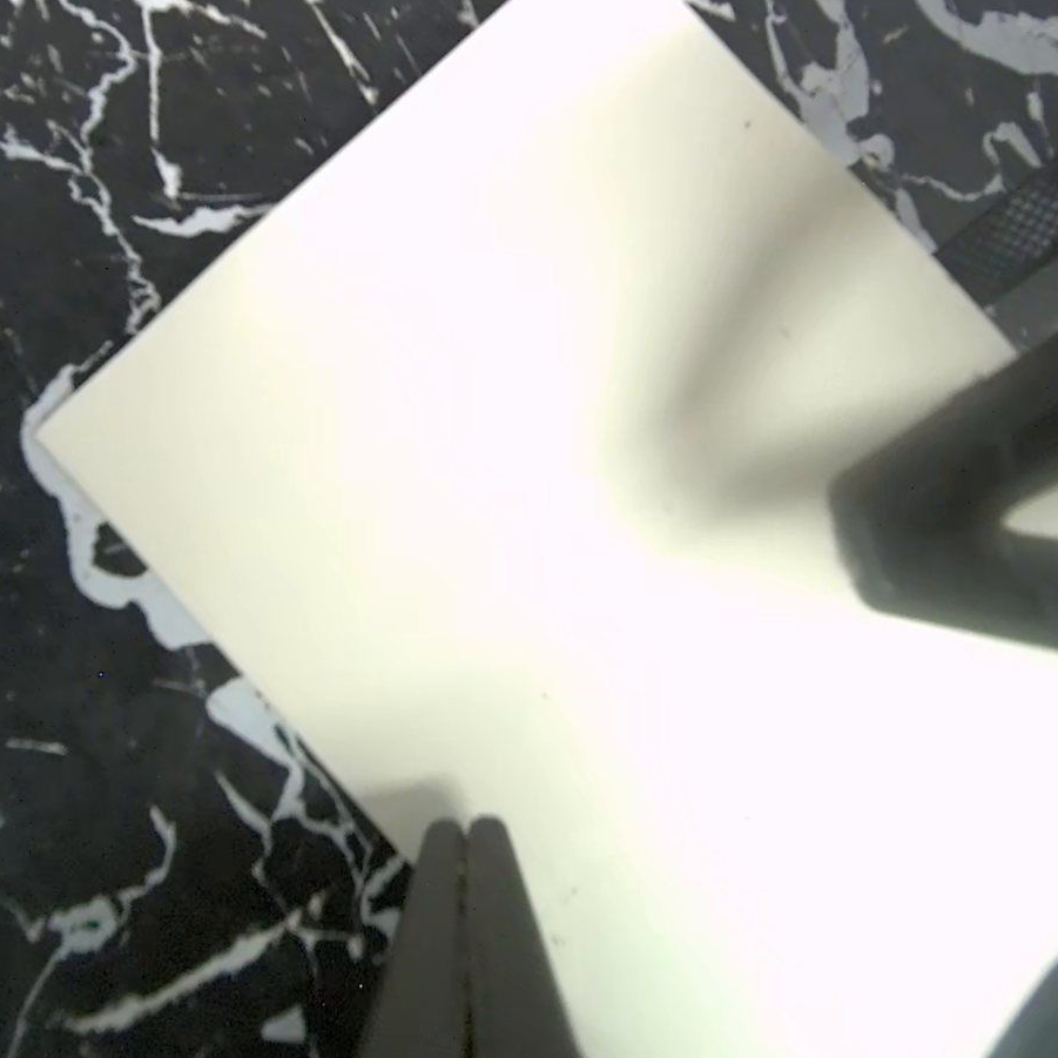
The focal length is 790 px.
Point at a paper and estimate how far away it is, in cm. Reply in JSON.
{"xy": [474, 437], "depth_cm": 10.9}
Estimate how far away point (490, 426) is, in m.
0.11
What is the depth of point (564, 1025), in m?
0.07
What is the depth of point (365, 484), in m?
0.10
